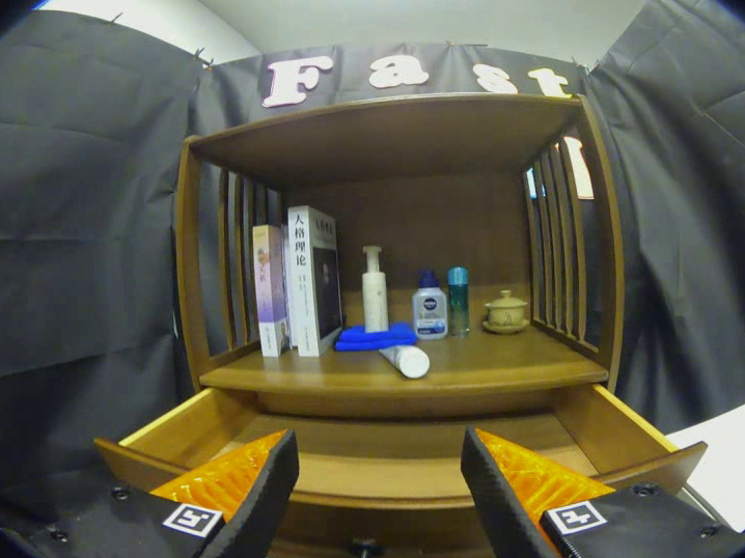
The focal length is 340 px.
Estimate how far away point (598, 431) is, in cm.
31.8
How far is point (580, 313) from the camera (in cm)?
43.5
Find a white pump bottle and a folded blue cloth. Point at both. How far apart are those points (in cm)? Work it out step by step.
White pump bottle: pixel (375, 289), depth ≈ 62.9 cm
Folded blue cloth: pixel (377, 336), depth ≈ 57.8 cm
Gap in the image plane ≈ 9.3 cm
Depth gap = 62.9 - 57.8 = 5.1 cm
Distance = sqrt(gap in the image plane^2 + depth gap^2) = sqrt(9.3^2 + 5.1^2) = 10.6 cm
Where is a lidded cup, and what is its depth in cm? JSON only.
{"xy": [506, 313], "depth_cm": 59.7}
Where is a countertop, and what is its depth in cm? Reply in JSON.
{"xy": [480, 362], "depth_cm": 45.4}
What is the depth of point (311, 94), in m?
0.866
